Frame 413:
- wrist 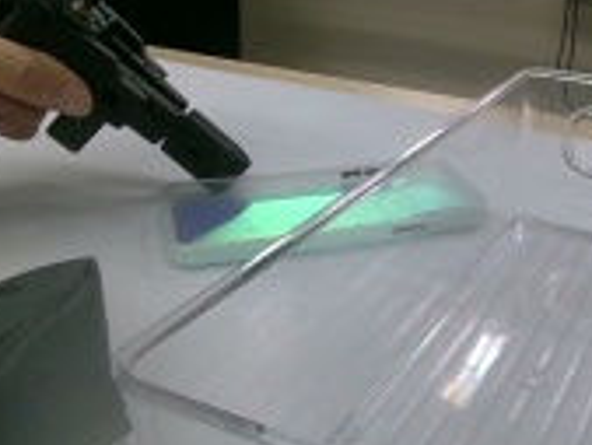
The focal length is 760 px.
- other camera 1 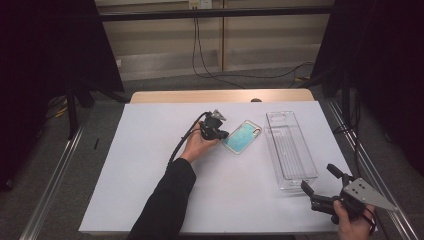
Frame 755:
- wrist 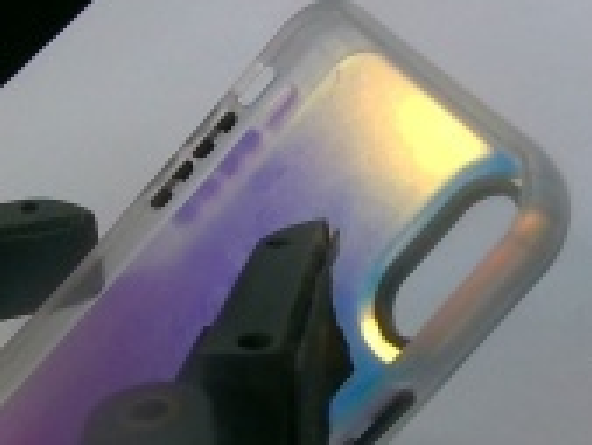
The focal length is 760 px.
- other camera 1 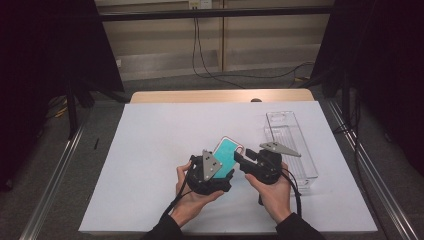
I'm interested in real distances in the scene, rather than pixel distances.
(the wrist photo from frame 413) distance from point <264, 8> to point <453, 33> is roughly 48 centimeters
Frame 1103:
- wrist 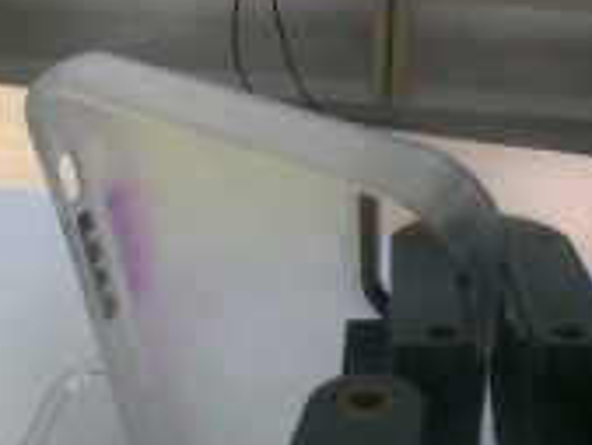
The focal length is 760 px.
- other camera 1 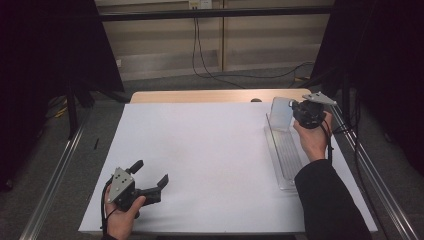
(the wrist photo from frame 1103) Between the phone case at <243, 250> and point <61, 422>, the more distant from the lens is point <61, 422>.
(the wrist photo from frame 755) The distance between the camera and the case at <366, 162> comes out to 13 centimeters.
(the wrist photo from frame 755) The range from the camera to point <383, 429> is 11 centimeters.
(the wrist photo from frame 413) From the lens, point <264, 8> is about 185 centimeters away.
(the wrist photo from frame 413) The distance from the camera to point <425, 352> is 27 centimeters.
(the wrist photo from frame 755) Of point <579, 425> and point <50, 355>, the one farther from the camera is point <579, 425>.
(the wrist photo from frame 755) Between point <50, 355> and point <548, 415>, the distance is 13 centimeters.
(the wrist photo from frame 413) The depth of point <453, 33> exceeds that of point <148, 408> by 147 centimeters.
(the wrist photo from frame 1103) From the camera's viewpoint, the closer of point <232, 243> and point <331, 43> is point <232, 243>.
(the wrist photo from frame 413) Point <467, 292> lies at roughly 30 centimeters from the camera.
